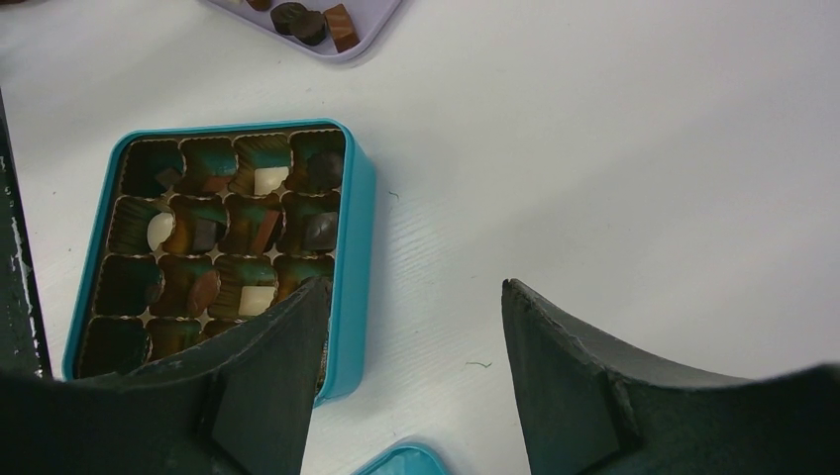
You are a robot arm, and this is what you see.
Operator: Is a left pan the correct fix for the teal box @ (x=132, y=327) being off-centre?
Robot: yes
Operator: Starting from the middle of the photo, should the arm slide left or right to avoid the teal box @ (x=132, y=327)?
Robot: right
